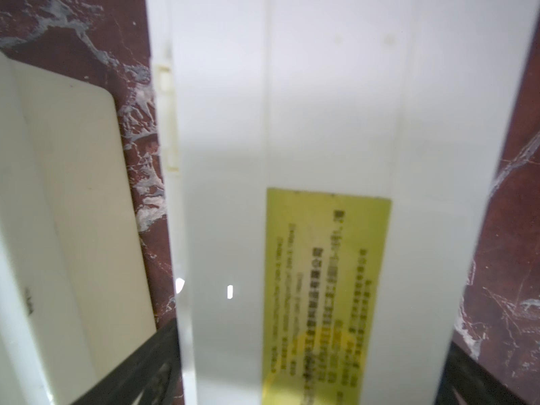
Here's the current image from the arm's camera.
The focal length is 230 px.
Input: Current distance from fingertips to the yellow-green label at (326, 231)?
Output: Estimated at 5.7cm.
